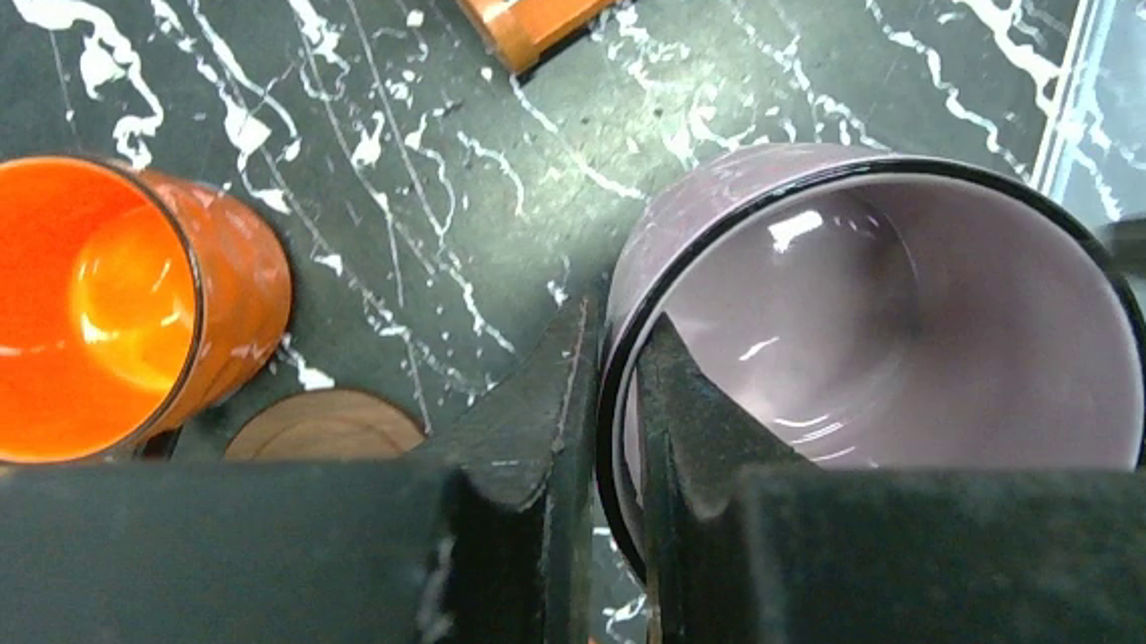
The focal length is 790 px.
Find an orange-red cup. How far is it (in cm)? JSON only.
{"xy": [146, 286], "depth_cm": 29.8}
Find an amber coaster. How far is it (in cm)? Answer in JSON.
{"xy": [325, 425], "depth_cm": 30.3}
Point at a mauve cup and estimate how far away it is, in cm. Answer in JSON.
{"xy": [901, 310], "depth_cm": 18.3}
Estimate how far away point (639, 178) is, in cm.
32.2
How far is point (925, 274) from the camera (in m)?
0.178
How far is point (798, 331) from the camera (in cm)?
18.9
